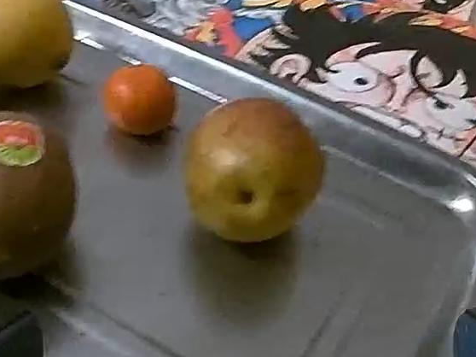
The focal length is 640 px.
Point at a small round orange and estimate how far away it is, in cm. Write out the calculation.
Pixel: (138, 93)
Edge pixels: (102, 99), (176, 99)
Span in the image = 176 - 102 = 74 px
Real span: about 3.3 cm
Depth = focal length * real span / span in the image = 640 * 3.3 / 74 = 28.5 cm
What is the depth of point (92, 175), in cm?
26.5
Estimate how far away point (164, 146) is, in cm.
28.5
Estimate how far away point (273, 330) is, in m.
0.22
